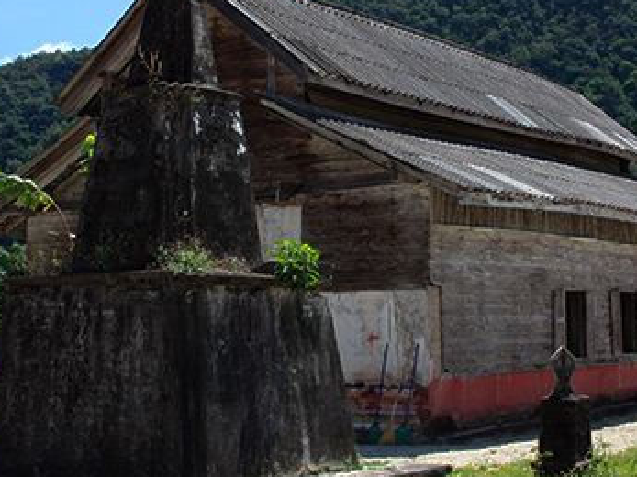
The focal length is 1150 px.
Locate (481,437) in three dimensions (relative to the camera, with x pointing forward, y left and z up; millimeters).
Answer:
(16596, -2319, -2816)

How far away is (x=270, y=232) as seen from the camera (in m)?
17.4

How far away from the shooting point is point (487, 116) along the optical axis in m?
20.8

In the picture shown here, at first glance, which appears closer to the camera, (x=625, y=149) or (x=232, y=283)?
(x=232, y=283)

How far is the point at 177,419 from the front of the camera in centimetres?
816

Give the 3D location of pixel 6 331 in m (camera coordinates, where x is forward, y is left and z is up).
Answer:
(9.22, 2.47, -0.73)

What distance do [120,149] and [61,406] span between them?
6.77ft

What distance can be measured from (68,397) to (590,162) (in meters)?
18.4

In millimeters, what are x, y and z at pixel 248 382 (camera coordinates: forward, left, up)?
(8621, 516, -1061)

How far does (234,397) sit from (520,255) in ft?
33.4

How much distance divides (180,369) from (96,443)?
35.2 inches

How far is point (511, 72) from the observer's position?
27977 mm

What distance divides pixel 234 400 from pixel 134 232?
5.02ft

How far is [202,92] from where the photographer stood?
9.33 meters

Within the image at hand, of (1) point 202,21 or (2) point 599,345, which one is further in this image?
(2) point 599,345

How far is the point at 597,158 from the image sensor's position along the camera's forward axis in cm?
2542

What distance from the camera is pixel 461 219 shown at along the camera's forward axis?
1658cm

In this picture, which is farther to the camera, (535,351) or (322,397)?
(535,351)

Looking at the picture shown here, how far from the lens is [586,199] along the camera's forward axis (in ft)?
58.5

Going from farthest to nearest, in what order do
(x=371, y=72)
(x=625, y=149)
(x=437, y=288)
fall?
(x=625, y=149) → (x=371, y=72) → (x=437, y=288)

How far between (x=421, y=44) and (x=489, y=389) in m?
10.2

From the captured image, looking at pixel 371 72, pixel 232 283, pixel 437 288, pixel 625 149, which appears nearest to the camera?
pixel 232 283

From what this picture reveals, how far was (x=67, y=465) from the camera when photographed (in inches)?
340
